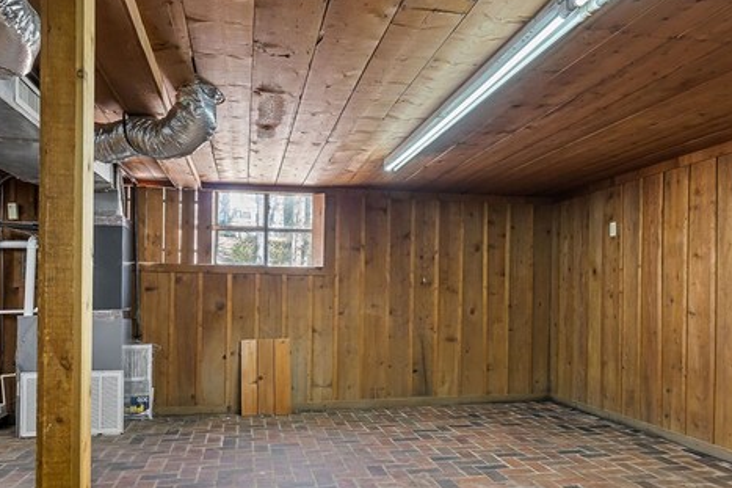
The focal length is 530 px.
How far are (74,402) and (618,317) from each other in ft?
15.5

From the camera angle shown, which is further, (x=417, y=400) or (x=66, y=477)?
(x=417, y=400)

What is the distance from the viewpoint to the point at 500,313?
5844mm

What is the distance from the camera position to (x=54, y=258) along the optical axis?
1.49 meters

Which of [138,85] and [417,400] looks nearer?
[138,85]

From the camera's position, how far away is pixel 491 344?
228 inches

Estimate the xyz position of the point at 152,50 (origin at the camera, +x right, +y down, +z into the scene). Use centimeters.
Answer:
(-93, -83, 234)

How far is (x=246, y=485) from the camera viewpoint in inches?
125

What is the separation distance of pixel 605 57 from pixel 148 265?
431cm

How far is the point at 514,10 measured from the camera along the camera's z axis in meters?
2.03

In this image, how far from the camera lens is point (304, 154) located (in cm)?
418

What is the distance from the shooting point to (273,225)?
560 centimetres

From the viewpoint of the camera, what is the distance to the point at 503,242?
590cm

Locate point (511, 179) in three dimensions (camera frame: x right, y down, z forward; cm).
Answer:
(138, -60, 509)

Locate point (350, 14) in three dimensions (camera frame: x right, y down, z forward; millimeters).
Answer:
(-60, -862, 2061)

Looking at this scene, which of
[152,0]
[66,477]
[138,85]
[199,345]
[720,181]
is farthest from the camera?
[199,345]

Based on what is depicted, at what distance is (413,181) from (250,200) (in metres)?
1.72

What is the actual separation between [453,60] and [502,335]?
3.98 m

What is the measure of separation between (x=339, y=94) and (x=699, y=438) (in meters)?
3.68

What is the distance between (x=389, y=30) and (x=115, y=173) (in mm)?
2824

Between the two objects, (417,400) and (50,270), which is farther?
(417,400)

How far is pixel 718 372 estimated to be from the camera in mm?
3886

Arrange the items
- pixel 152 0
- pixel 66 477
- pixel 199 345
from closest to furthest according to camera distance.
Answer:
pixel 66 477 < pixel 152 0 < pixel 199 345
